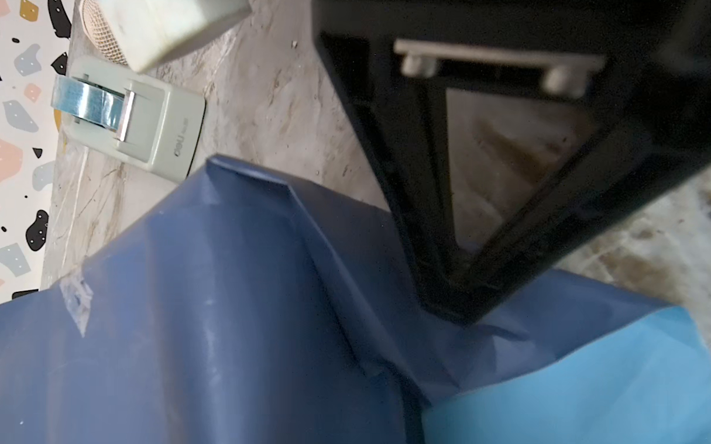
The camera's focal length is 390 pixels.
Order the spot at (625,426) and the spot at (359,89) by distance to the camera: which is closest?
the spot at (359,89)

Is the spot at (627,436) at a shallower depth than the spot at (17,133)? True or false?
true

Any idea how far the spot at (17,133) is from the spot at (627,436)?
about 58.9 cm

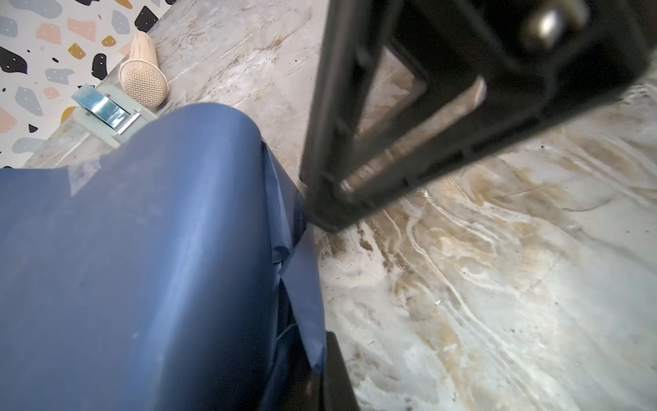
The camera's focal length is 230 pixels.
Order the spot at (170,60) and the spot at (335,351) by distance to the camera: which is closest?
the spot at (335,351)

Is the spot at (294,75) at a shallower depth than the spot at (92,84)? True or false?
true

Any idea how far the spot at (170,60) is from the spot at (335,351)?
about 47.5 cm

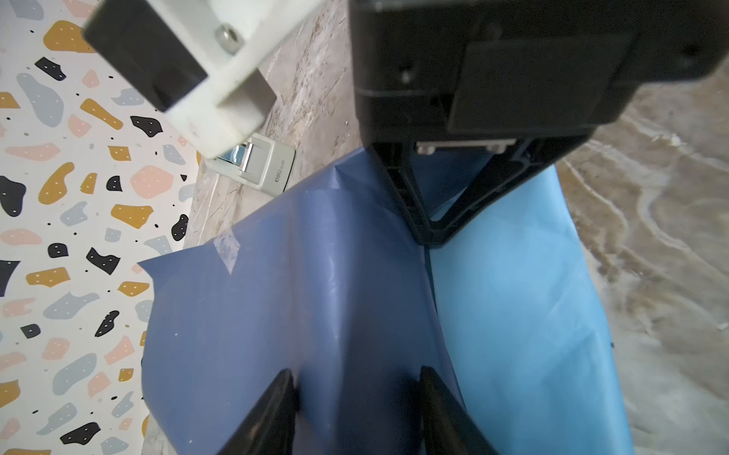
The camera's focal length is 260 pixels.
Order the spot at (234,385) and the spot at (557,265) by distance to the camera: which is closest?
the spot at (557,265)

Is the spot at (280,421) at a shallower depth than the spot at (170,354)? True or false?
true

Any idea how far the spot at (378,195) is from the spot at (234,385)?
about 11.9 cm

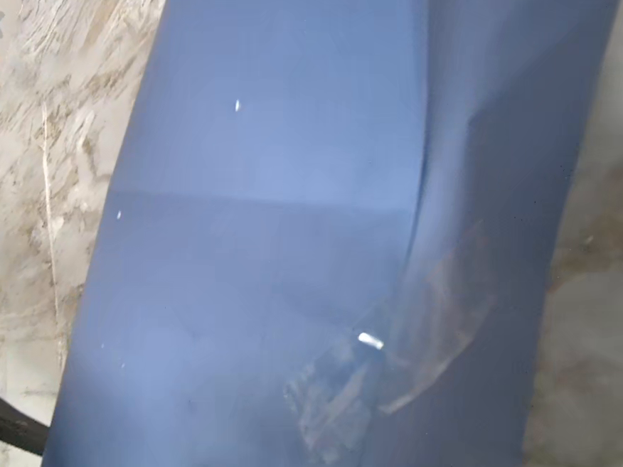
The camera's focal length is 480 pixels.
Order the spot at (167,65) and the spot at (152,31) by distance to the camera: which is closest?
the spot at (167,65)

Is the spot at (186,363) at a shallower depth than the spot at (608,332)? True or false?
true

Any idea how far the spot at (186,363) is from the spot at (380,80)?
about 7.9 cm

